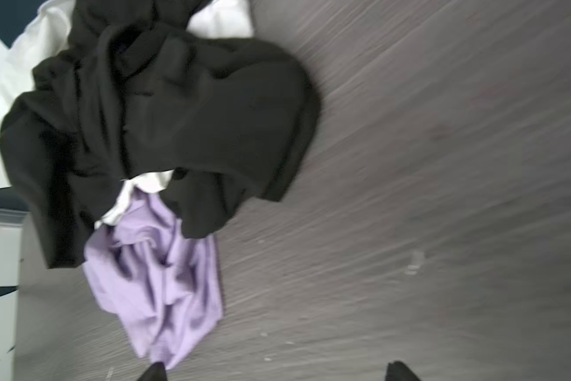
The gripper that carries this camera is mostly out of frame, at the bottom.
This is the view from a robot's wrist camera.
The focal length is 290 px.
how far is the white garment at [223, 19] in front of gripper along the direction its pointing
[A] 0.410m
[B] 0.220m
[B]
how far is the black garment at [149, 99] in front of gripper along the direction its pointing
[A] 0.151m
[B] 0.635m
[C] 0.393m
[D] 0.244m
[A]
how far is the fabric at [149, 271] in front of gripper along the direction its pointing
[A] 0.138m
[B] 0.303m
[A]
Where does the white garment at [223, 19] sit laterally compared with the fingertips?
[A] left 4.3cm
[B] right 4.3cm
[A]
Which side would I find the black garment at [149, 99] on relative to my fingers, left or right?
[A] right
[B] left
[B]
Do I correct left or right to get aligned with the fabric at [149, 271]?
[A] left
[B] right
[A]
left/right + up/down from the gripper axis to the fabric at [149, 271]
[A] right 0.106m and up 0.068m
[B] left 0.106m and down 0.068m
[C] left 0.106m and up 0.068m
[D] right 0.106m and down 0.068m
[B]
